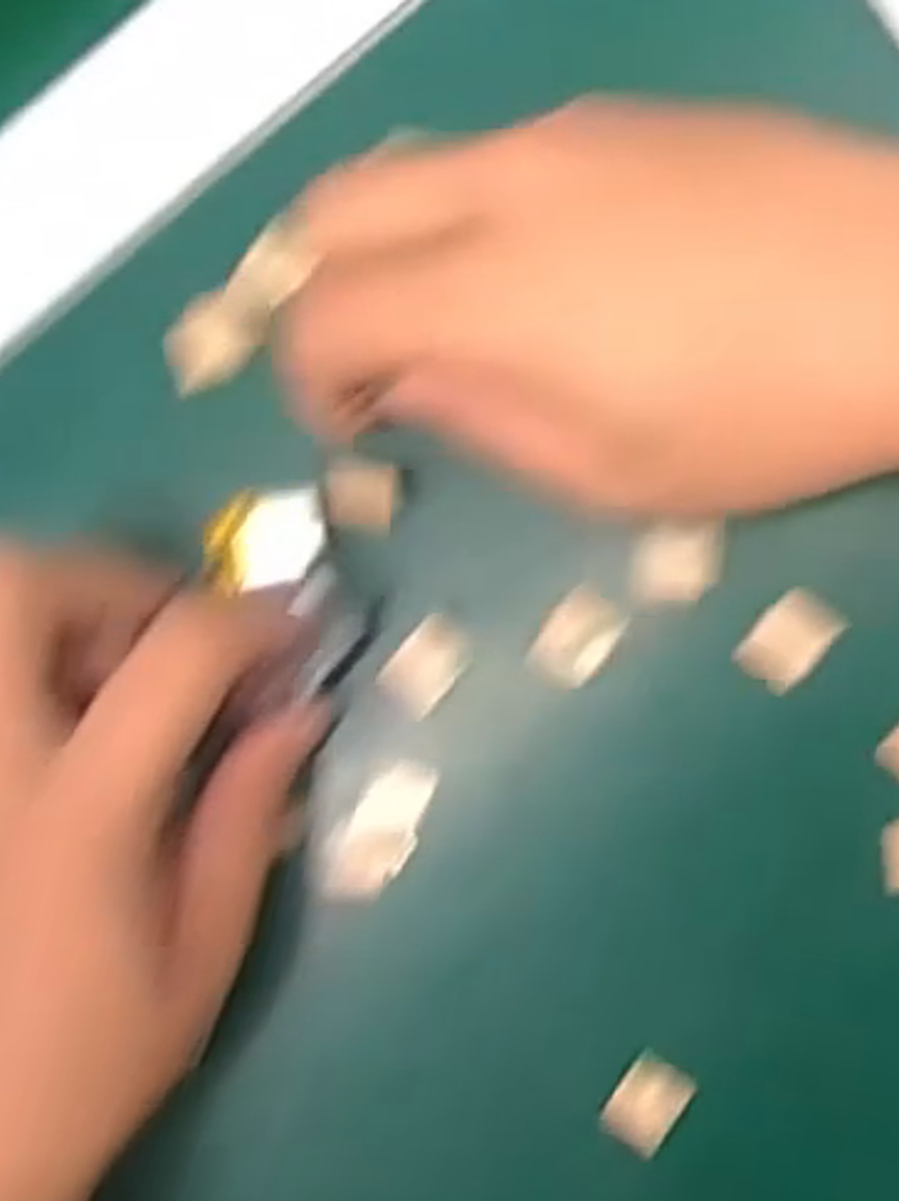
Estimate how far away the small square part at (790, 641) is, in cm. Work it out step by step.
Edge pixels: (819, 598), (756, 679)
Physical size ≈ 2.4 cm
Size in pixels = √((819 - 756)² + (679 - 598)²) = 103 px
Focal length ≈ 1480 px
Distance = focal length · physical size / size in pixels = 1480 · 2.4 / 103 = 34.5 cm
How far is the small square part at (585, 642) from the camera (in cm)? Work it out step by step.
Edge pixels: (604, 595), (549, 680)
Physical size ≈ 2.4 cm
Size in pixels = √((604 - 549)² + (680 - 595)²) = 101 px
Distance = focal length · physical size / size in pixels = 1480 · 2.4 / 101 = 35.2 cm
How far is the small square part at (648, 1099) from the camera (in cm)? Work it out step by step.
Edge pixels: (673, 1064), (620, 1142)
Physical size ≈ 2.2 cm
Size in pixels = √((673 - 620)² + (1142 - 1064)²) = 94 px
Distance = focal length · physical size / size in pixels = 1480 · 2.2 / 94 = 34.6 cm
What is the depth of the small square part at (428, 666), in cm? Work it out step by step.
Edge pixels: (458, 628), (396, 704)
Physical size ≈ 2.4 cm
Size in pixels = √((458 - 396)² + (704 - 628)²) = 98 px
Distance = focal length · physical size / size in pixels = 1480 · 2.4 / 98 = 36.2 cm
